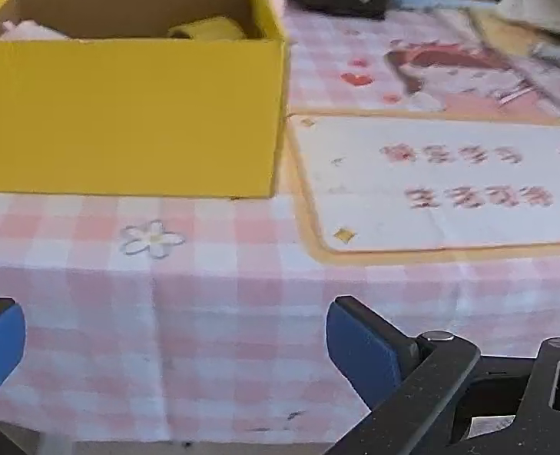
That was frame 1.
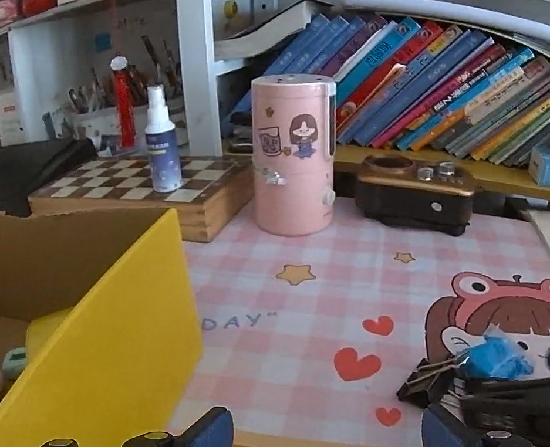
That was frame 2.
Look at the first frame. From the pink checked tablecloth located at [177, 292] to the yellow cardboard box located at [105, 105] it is one hundred twenty-six millimetres.
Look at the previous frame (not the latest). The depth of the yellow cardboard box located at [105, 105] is three hundred forty-five millimetres.
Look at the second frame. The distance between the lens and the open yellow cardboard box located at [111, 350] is two hundred two millimetres.
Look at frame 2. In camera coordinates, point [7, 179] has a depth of six hundred ten millimetres.
